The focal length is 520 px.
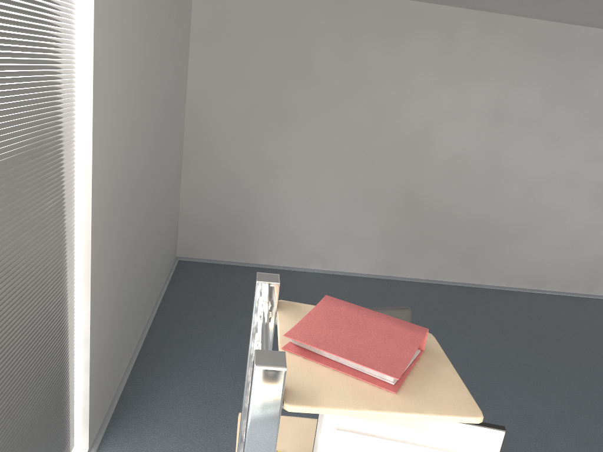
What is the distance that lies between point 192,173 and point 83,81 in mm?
3270

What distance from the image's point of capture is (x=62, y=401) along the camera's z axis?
256 centimetres

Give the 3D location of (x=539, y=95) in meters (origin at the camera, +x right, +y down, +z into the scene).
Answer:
(2.55, -1.40, 5.60)

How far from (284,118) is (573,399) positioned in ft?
12.1

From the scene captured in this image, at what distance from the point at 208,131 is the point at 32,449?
3.78m

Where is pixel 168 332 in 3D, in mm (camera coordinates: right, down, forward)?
(-1095, 878, 4288)

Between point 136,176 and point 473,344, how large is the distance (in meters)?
3.29

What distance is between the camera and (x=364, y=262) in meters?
6.03

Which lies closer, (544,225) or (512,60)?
(512,60)

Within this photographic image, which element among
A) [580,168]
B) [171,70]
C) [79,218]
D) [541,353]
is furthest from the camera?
[580,168]

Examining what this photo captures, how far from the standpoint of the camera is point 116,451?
9.71ft

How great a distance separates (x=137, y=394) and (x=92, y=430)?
548 mm

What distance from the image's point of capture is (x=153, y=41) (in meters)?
3.51

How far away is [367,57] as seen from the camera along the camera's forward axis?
5.36 metres

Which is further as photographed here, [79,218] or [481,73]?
[481,73]

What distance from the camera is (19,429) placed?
6.76 ft

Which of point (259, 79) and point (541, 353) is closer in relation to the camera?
point (541, 353)

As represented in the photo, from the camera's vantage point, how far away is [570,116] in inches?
224

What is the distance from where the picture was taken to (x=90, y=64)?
2.30 metres

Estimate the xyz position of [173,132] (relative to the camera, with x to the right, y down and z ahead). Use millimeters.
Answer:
(-1160, -851, 4731)

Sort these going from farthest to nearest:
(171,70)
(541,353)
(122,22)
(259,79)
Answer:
(259,79)
(541,353)
(171,70)
(122,22)

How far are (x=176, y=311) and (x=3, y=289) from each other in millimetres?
2915

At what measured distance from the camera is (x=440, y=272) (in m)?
6.13
